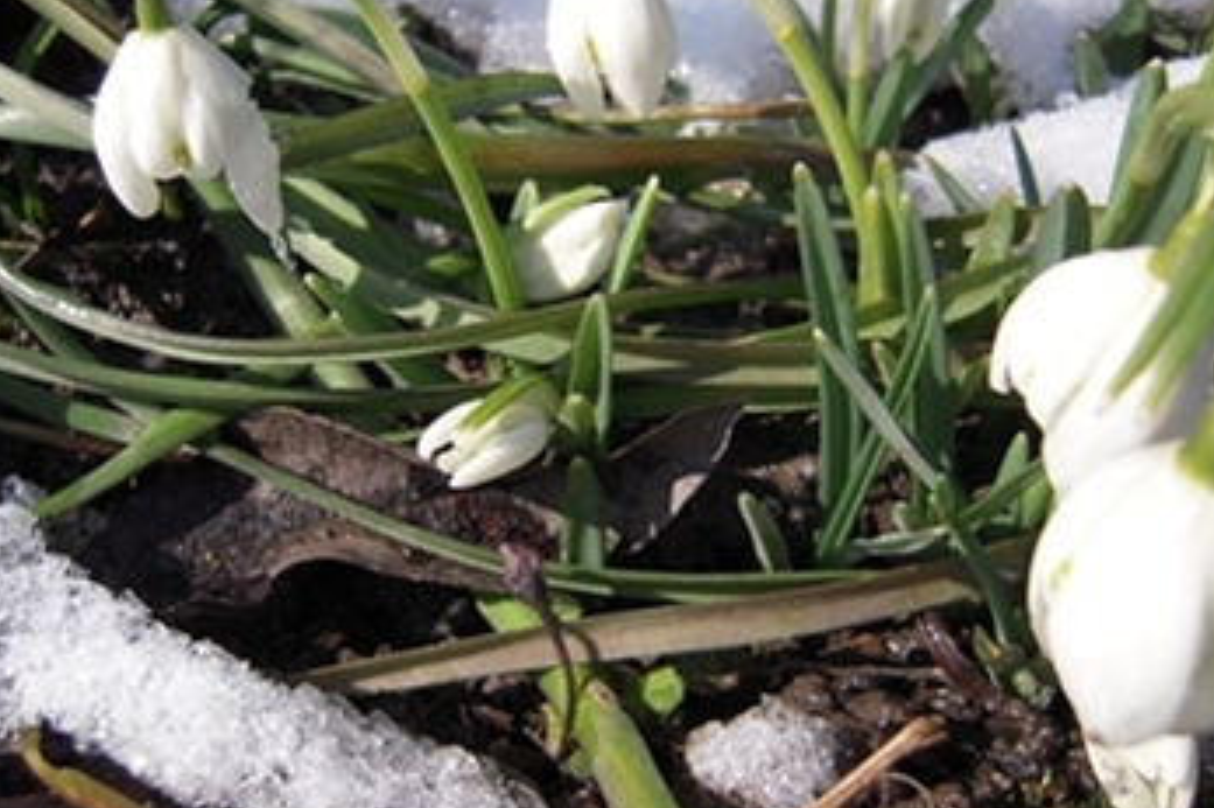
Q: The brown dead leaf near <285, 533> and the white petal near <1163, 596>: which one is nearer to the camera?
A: white petal
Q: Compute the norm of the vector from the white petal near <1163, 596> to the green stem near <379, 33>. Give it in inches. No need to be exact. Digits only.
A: 5
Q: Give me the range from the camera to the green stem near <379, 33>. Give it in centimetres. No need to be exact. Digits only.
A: 31
